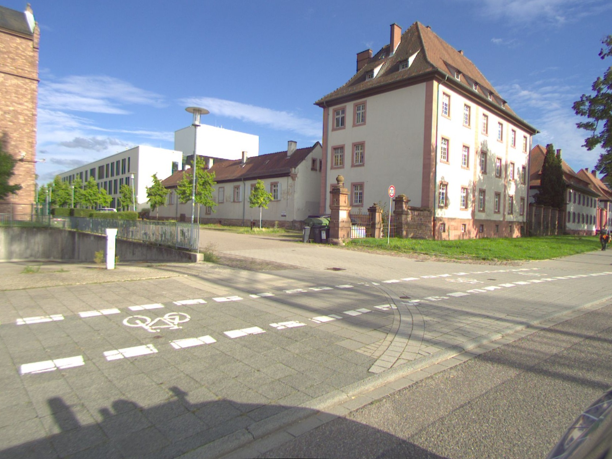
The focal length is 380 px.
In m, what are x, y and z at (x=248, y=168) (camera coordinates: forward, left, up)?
(45.83, 7.03, 7.20)

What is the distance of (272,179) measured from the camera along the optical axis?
132 feet

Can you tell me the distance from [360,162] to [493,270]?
21.7 m

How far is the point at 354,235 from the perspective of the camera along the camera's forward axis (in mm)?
22344

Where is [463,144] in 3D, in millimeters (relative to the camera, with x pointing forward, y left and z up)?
(30990, -12617, 6589)

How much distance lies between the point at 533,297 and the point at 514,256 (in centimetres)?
980

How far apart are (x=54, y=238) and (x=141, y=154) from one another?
159 feet

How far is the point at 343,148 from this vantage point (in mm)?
33447

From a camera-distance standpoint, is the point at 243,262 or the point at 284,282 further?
the point at 243,262

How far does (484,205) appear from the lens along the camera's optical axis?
3491cm

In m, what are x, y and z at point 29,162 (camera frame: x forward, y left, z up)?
(35.24, 26.58, 6.16)

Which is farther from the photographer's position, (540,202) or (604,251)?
(540,202)

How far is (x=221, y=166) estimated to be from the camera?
5238 centimetres

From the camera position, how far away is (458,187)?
30.6 m

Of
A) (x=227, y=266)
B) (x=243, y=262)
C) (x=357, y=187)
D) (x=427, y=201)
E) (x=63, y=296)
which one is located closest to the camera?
(x=63, y=296)

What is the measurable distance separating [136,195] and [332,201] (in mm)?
54453

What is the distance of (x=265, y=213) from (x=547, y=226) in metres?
36.4

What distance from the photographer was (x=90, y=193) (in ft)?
245

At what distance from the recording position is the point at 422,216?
26.4m

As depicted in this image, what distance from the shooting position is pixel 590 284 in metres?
9.37

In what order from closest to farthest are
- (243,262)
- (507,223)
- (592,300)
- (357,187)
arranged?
(592,300), (243,262), (357,187), (507,223)

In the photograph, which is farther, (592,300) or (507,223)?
(507,223)

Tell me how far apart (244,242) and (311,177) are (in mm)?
21209
